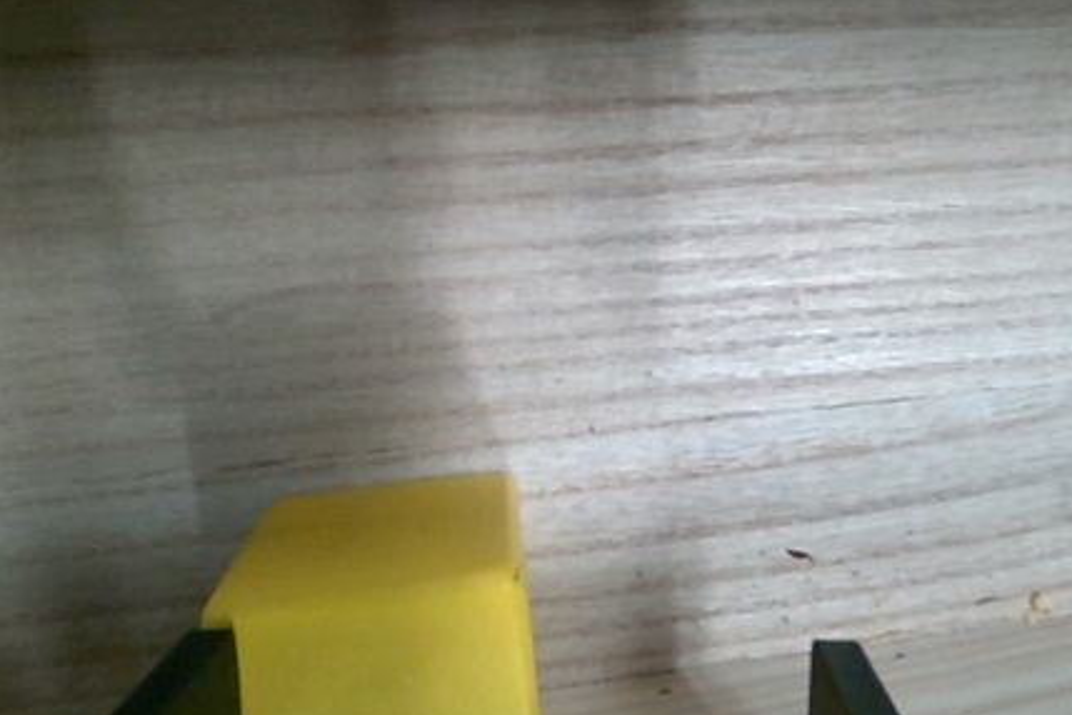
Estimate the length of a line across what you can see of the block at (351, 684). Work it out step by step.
True size ≈ 4.5 cm
Edges: (241, 699), (536, 660)
Apparent size = √((536 − 241)² + (699 − 660)²) = 298 px
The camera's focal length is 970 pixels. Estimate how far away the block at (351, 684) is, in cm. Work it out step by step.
Distance = focal length × true size / apparent size = 970 × 4.5 / 298 = 14.6 cm
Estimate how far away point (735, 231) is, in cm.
19.7
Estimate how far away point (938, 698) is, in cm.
19.6
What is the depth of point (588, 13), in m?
0.186
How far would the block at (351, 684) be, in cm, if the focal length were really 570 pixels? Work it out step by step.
Distance = focal length × true size / apparent size = 570 × 4.5 / 298 = 8.6 cm
